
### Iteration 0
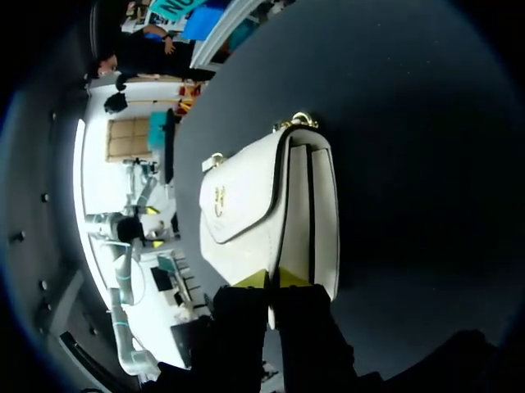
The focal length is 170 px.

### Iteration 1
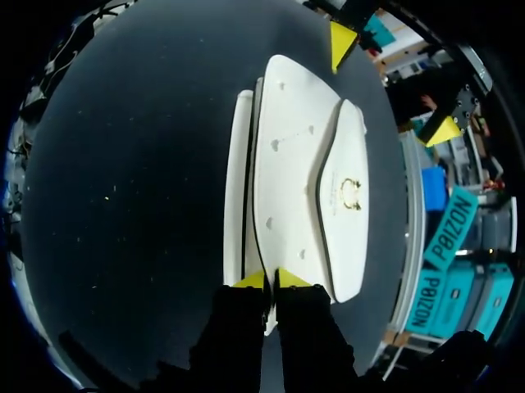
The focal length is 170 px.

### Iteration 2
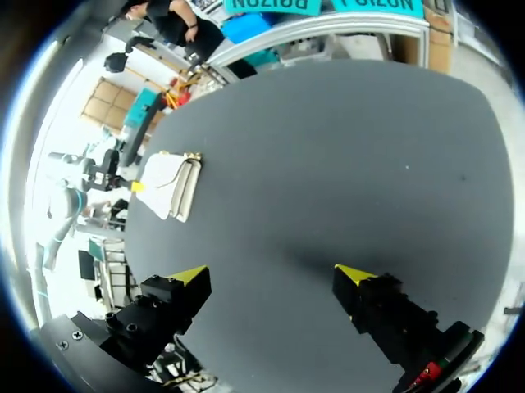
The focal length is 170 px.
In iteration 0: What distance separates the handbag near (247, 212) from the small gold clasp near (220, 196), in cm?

5.0 cm

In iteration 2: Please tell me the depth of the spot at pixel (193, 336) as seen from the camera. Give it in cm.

26.2 cm

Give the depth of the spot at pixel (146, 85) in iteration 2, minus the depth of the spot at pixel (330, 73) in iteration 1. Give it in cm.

173.0 cm

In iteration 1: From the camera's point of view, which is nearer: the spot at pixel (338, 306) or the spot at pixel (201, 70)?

the spot at pixel (201, 70)

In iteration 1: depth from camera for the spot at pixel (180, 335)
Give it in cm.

10.0 cm

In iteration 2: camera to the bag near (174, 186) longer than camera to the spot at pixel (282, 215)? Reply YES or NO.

YES

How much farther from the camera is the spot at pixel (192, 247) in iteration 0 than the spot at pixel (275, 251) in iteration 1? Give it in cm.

49.3 cm

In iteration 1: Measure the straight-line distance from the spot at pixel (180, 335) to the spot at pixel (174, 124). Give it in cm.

17.6 cm

